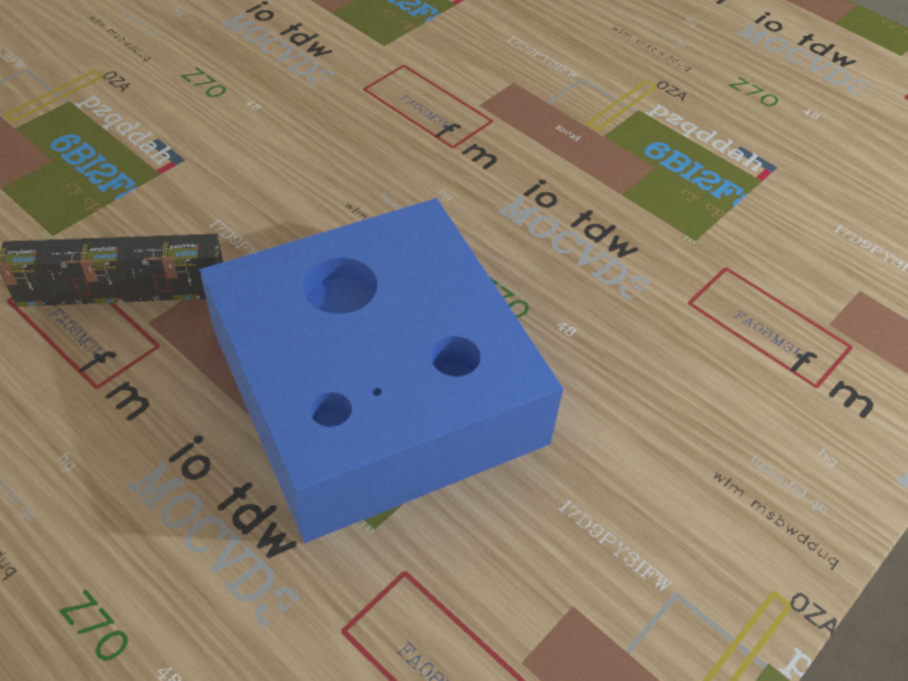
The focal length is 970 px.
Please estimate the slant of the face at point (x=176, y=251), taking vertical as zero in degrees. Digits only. 88
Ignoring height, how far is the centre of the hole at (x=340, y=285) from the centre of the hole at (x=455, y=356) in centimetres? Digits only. 8.9
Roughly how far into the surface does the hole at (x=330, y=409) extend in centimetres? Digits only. 1.8
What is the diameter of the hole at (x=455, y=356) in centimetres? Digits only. 3.0
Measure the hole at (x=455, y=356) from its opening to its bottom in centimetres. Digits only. 2.8
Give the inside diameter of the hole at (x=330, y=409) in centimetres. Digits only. 2.4
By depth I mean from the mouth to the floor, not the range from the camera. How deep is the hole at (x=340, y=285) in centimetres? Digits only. 1.9
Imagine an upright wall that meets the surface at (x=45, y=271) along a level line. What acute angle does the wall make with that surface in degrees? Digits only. 0
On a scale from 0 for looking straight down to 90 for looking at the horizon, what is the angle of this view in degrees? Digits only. 38
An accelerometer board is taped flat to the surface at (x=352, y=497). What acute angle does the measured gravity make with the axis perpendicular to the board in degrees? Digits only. 90
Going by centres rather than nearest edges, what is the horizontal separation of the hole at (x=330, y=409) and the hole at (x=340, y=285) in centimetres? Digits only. 9.3
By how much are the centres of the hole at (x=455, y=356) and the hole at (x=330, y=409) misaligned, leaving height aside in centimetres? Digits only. 8.1
